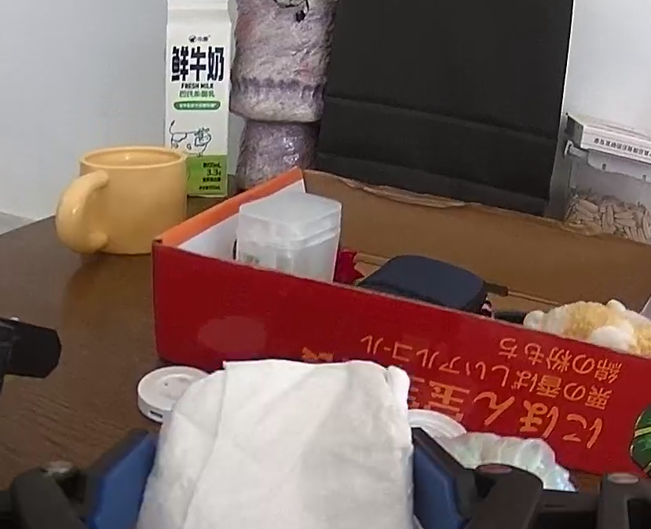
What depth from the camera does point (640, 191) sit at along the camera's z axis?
52.1 centimetres

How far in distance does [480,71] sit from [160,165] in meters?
0.329

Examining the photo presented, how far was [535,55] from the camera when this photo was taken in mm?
526

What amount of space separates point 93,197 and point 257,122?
0.270 meters

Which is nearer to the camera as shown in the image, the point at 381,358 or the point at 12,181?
the point at 381,358

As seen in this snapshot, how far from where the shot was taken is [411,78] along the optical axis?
0.587m

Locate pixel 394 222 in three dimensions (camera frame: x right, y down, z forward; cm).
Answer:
(5.8, -3.5, 48.7)

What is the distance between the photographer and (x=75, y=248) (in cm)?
43.1

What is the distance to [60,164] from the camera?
941 mm

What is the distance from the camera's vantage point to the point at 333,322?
10.84 inches

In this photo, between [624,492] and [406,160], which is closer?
[624,492]

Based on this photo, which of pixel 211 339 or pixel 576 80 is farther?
pixel 576 80

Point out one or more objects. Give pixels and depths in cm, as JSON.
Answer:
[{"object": "white tissue wad", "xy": [281, 490], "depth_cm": 11.3}]

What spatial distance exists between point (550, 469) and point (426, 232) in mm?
311

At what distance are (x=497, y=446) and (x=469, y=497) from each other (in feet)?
0.350

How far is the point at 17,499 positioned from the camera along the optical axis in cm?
7.5

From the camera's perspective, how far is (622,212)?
533 mm

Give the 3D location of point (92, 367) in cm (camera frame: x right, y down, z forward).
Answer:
(-13.1, 5.7, 30.7)
